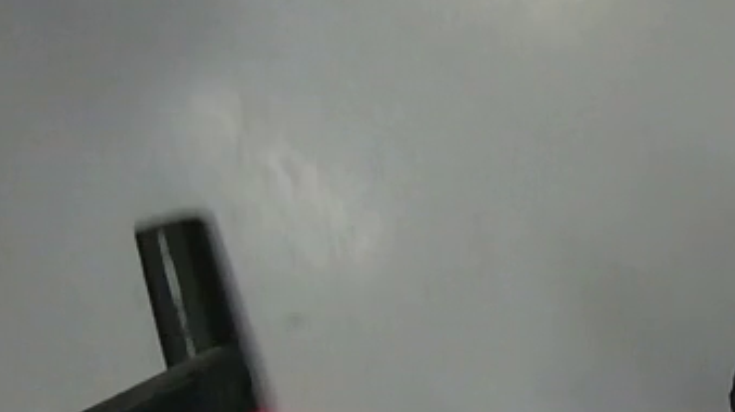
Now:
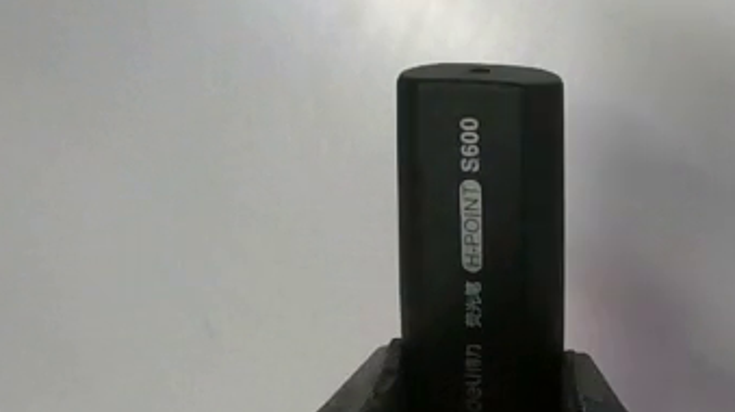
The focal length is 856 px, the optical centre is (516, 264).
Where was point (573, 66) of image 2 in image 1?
[366, 125]
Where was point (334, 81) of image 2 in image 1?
[227, 138]
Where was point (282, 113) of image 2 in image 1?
[193, 160]
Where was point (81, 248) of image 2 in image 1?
[48, 257]
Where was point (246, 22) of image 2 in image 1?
[175, 105]
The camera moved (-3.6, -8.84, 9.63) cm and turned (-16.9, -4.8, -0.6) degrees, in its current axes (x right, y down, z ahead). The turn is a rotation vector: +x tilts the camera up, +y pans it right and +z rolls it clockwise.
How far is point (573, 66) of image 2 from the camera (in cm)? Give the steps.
Match in image 1: (366, 125)
Lens distortion: small
Without the rotation = (366, 125) rotated by (16.9, 4.8, 0.6) degrees = (431, -154)
Shift in y = -154 - 66 = -220 px
Pixels from centre = -154 - 264 = -418 px
Depth = (focal length · move down - pixels from centre · move ahead) / shift = (856 · (-8.84) - (-418) · 9.63) / (-220) = (-7567.04 - (-4025.34)) / (-220) = -3541.7 / (-220) = 16.1 cm
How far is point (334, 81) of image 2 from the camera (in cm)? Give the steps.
Match in image 1: (227, 138)
Lens distortion: small
Without the rotation = (227, 138) rotated by (16.9, 4.8, 0.6) degrees = (285, -136)
Shift in y = -136 - 81 = -217 px
Pixels from centre = -136 - 264 = -400 px
Depth = (focal length · move down - pixels from centre · move ahead) / shift = (856 · (-8.84) - (-400) · 9.63) / (-217) = (-7567.04 - (-3852)) / (-217) = -3715.04 / (-217) = 17.1 cm
